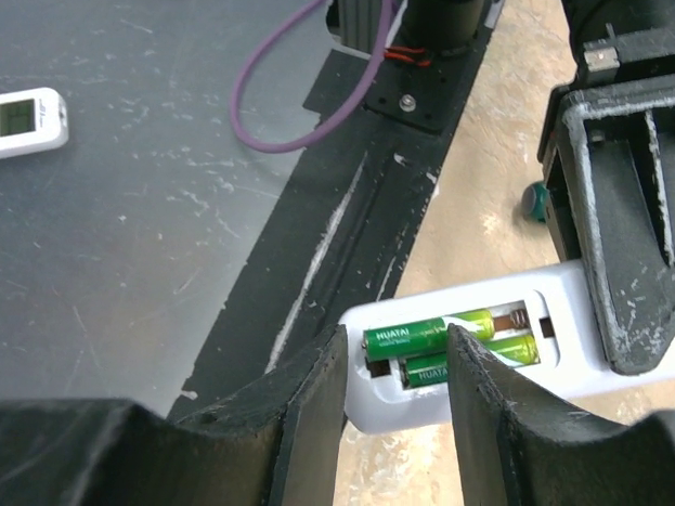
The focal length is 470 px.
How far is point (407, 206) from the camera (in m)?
0.366
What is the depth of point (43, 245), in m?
0.336
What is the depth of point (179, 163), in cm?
36.4
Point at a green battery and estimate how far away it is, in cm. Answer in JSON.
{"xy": [415, 338], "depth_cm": 15.1}
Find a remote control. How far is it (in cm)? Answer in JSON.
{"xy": [7, 126], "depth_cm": 34.2}
